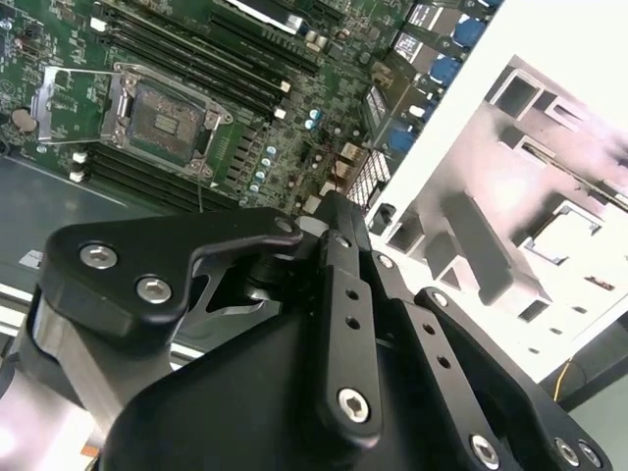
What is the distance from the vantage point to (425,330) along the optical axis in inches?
3.90

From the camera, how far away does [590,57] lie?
31.3 centimetres

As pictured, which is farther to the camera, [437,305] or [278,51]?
[278,51]

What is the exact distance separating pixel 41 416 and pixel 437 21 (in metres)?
0.523

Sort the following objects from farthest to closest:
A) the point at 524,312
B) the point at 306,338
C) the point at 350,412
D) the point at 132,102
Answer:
the point at 524,312
the point at 132,102
the point at 306,338
the point at 350,412

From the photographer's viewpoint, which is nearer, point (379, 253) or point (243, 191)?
point (379, 253)

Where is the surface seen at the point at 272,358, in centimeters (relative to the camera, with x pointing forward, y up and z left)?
(7.6, -2.5, 0.8)

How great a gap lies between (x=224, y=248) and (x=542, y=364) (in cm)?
55.4

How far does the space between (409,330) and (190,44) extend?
295 millimetres

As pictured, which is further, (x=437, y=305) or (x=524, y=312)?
(x=524, y=312)

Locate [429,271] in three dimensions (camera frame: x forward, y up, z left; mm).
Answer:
(435, -43, -131)

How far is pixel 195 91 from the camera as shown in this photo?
32.2 cm

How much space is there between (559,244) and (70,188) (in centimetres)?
47.6

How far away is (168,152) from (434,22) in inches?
9.68

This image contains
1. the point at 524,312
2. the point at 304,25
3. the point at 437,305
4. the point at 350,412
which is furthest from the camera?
the point at 524,312

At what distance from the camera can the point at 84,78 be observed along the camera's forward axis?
320 millimetres

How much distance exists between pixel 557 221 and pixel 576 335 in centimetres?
19.8

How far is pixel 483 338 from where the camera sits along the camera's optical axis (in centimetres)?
11.0

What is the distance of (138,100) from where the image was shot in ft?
1.067

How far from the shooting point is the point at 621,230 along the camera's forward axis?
39.9cm

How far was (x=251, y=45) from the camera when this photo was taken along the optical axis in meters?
0.302

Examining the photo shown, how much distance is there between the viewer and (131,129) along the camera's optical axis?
339 mm

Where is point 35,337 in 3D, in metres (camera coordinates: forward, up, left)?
(0.079, -0.021, 0.057)
